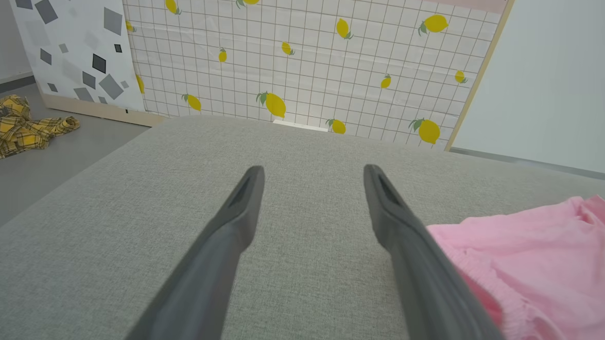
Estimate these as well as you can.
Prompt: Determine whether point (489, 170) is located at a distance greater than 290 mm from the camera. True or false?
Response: true

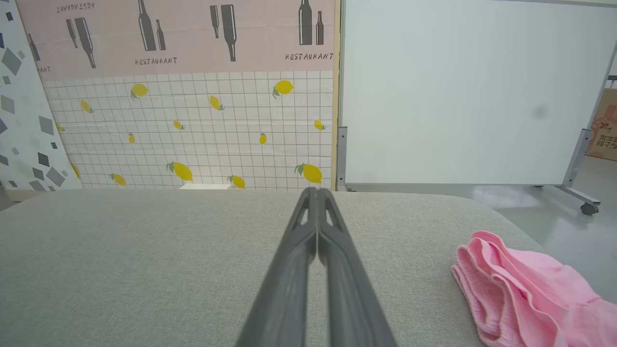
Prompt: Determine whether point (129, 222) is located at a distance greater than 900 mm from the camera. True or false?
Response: false

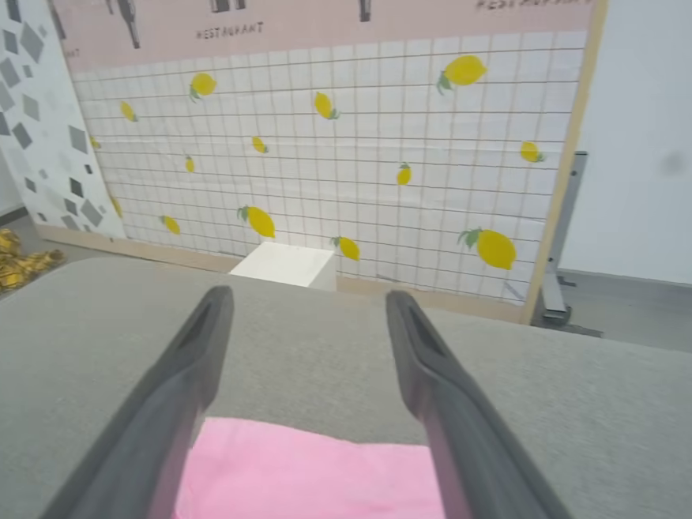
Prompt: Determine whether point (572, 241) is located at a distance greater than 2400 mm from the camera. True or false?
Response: false

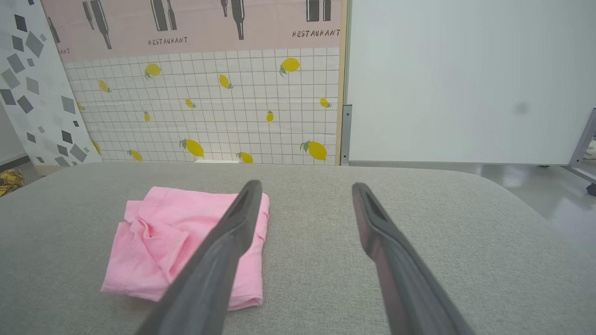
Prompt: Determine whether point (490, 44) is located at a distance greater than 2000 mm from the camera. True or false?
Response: false

